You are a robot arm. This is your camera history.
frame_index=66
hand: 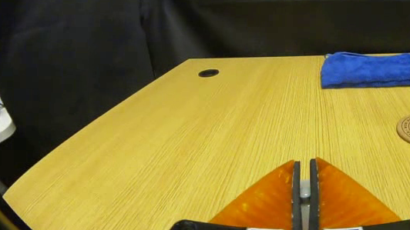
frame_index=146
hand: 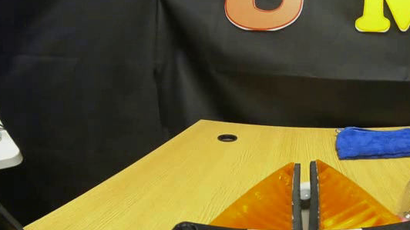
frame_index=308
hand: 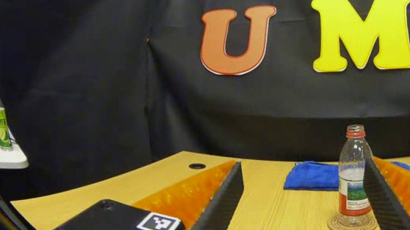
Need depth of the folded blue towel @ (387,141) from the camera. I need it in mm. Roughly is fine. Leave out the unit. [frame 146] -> 455
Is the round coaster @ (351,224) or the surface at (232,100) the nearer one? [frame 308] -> round coaster @ (351,224)
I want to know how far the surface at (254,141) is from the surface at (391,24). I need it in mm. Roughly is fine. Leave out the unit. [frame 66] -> 486
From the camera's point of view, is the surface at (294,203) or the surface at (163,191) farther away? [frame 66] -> surface at (163,191)
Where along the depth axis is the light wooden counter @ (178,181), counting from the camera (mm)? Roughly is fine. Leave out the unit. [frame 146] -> 440
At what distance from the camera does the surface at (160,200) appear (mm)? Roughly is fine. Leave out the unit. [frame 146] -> 380
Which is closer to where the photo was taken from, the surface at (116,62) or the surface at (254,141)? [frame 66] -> surface at (254,141)
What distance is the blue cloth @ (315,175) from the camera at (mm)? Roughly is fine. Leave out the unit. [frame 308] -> 564
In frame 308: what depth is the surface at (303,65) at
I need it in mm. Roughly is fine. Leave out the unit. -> 683
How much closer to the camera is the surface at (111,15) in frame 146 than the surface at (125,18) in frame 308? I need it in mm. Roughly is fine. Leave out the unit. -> 220
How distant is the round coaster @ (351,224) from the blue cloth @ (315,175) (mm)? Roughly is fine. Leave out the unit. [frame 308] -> 235
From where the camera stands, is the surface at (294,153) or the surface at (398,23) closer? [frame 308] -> surface at (398,23)
